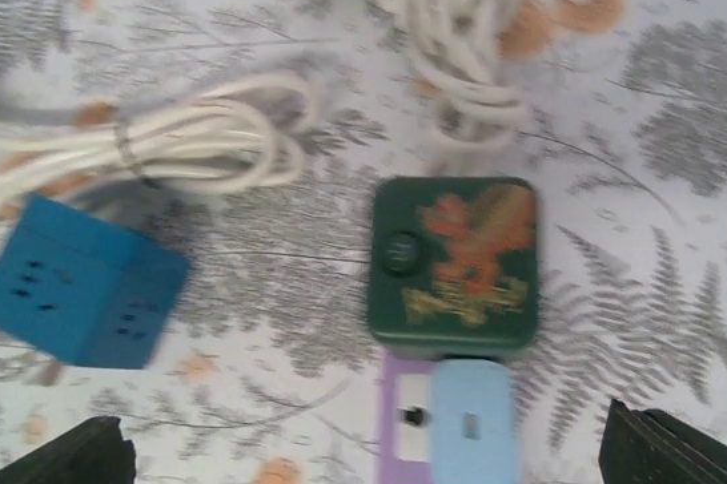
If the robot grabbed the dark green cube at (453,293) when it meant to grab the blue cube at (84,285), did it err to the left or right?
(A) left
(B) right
B
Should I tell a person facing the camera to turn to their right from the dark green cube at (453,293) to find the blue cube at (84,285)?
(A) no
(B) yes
B
